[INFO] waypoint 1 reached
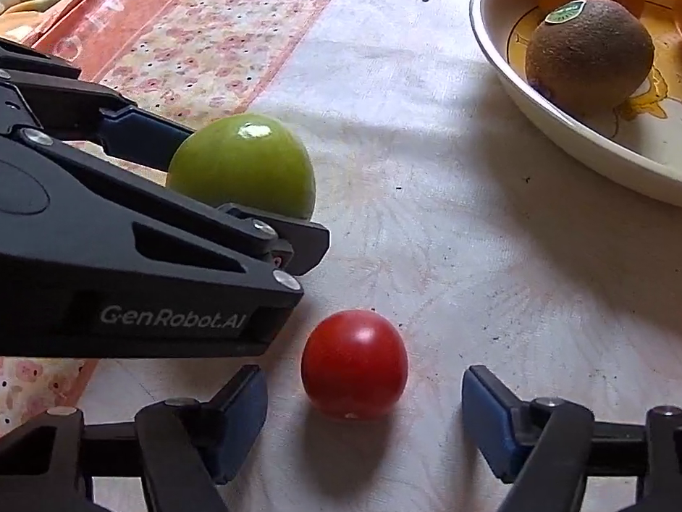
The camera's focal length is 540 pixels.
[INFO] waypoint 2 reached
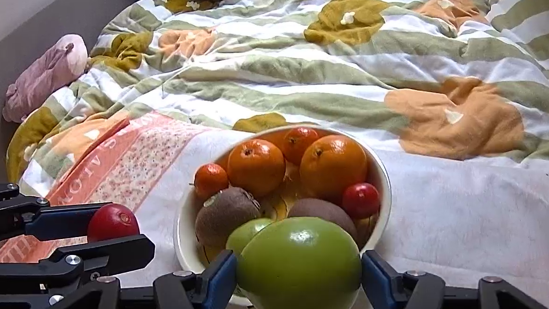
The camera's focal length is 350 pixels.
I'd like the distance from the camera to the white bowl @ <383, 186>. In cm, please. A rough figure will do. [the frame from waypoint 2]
29
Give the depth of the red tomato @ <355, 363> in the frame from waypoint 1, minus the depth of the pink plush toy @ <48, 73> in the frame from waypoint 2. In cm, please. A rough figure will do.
-86
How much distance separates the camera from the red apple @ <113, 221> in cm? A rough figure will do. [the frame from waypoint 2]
16
